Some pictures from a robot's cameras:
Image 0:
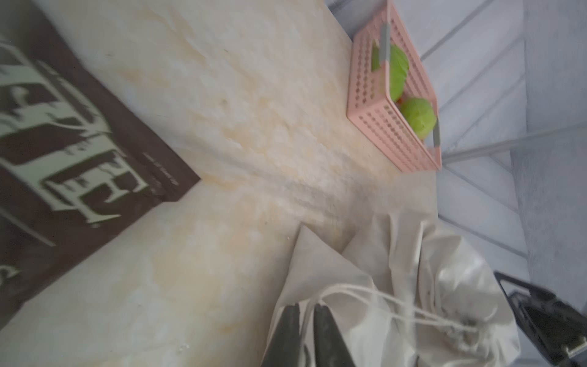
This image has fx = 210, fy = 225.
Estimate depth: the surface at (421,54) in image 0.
45.0 centimetres
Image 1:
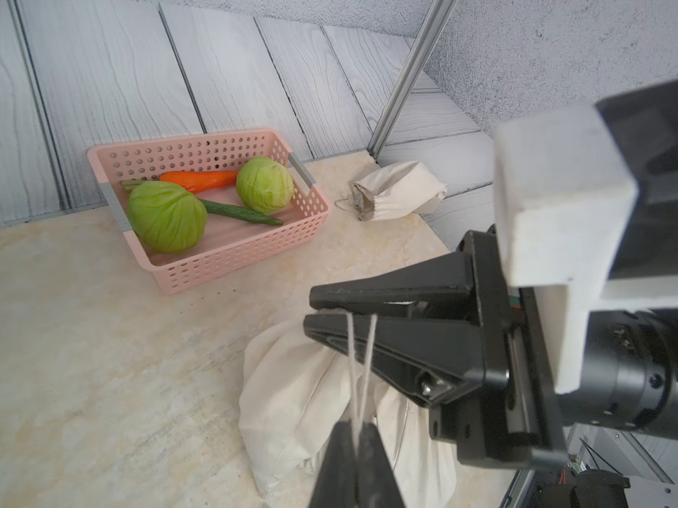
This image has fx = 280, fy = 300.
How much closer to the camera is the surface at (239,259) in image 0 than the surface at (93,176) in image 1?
22.1 centimetres
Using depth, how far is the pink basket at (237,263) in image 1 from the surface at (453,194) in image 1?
52.6 centimetres
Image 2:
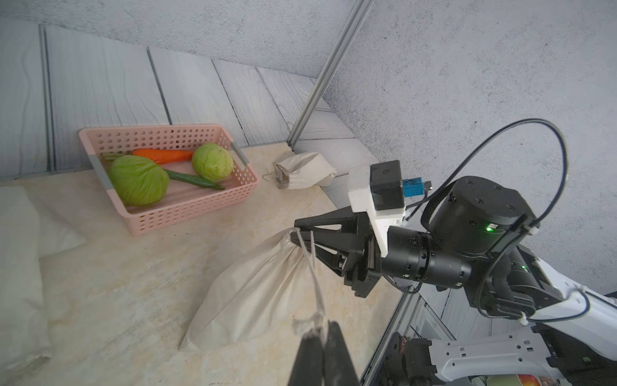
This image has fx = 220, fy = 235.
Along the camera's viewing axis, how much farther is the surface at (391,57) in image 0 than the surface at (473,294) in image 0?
12.4 centimetres
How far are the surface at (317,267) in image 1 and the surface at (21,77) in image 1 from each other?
41.4 centimetres
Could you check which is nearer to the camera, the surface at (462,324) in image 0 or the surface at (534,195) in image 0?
the surface at (462,324) in image 0
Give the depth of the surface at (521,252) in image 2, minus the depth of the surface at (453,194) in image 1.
-45.5 centimetres
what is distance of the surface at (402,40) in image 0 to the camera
40.7 centimetres
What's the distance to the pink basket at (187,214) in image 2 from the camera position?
47.8 centimetres
